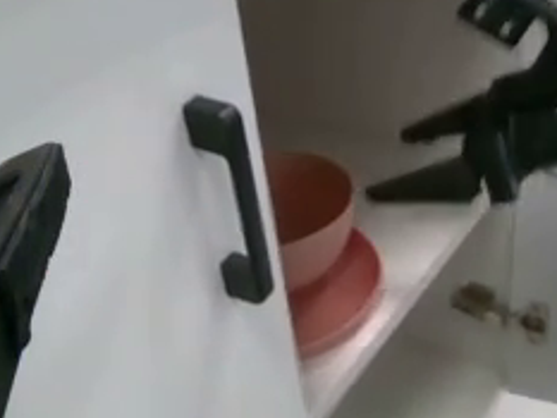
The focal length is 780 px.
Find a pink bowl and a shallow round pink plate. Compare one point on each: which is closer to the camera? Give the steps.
Pink bowl: pixel (309, 180), depth: about 64.0 cm
Shallow round pink plate: pixel (335, 299), depth: about 58.0 cm
Depths: 58.0 < 64.0
Closer to the camera: shallow round pink plate
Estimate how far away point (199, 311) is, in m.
0.328
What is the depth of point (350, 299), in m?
0.580
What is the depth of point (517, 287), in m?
0.813
